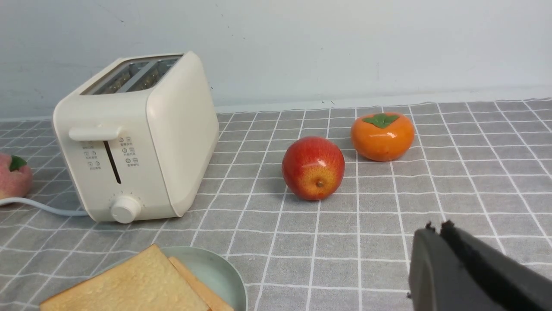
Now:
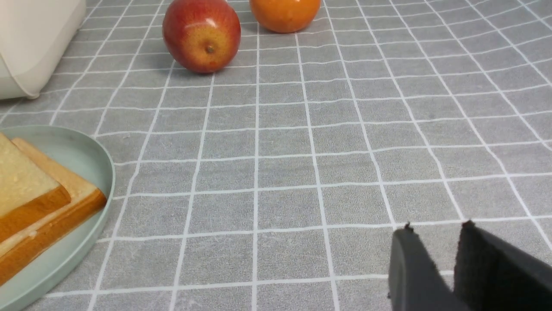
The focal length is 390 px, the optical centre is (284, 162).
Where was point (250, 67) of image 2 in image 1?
[351, 194]
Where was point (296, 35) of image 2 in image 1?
[391, 163]
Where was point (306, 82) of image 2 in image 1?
[402, 213]
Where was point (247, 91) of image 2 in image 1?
[349, 219]
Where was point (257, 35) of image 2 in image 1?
[356, 162]
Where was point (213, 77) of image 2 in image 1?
[319, 204]
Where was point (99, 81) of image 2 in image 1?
[228, 203]
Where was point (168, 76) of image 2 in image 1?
[282, 200]
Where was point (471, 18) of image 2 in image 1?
out of view
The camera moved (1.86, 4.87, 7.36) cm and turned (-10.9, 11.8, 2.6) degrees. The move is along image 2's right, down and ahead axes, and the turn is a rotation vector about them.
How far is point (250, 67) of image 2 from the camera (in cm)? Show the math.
In image 1: (351, 194)
Lens distortion: small
Without the rotation = (351, 194) rotated by (10.9, -11.8, -2.6) degrees = (270, 118)
Shift in y = 118 − 67 = 51 px
Pixels from centre = 118 − 162 = -44 px
Depth = (focal length × move down − pixels from centre × move ahead) ÷ shift = (390 × 4.87 − (-44) × 7.36) ÷ 51 = (1899.3 − (-323.84)) ÷ 51 = 2223.14 ÷ 51 = 43.6 cm
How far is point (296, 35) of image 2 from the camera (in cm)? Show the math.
In image 1: (391, 163)
Lens distortion: small
Without the rotation = (391, 163) rotated by (10.9, -11.8, -2.6) degrees = (307, 86)
Shift in y = 86 − 35 = 51 px
Pixels from centre = 86 − 162 = -76 px
Depth = (focal length × move down − pixels from centre × move ahead) ÷ shift = (390 × 4.87 − (-76) × 7.36) ÷ 51 = (1899.3 − (-559.36)) ÷ 51 = 2458.66 ÷ 51 = 48.2 cm
